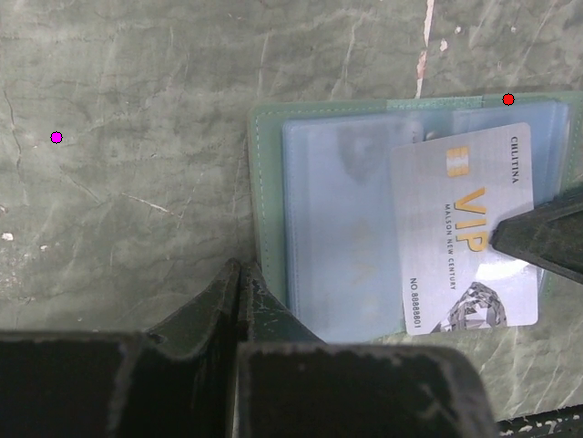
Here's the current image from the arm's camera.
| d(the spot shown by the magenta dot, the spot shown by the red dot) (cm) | 18 |
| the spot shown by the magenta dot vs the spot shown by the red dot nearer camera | spot shown by the magenta dot |
